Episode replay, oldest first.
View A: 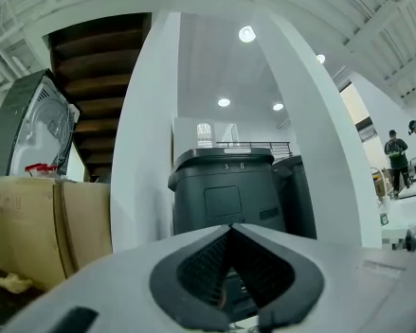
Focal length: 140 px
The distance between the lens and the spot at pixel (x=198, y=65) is 3.72 meters.
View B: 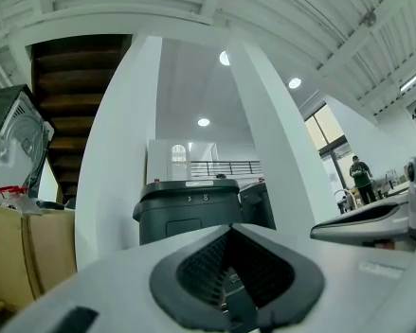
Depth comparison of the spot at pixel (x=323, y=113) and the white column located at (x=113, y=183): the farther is the spot at pixel (x=323, y=113).
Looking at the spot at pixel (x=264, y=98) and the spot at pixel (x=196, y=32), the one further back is the spot at pixel (x=196, y=32).
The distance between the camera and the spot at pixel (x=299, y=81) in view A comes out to 0.51 meters.
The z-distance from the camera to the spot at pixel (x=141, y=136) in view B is 1.45 meters.
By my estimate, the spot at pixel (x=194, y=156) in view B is 6.21 meters from the camera.
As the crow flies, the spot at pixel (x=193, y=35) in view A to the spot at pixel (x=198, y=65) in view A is 0.92 meters.
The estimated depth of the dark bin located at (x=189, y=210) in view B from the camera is 0.65 meters.
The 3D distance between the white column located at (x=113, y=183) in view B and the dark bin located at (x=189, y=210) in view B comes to 0.40 meters.
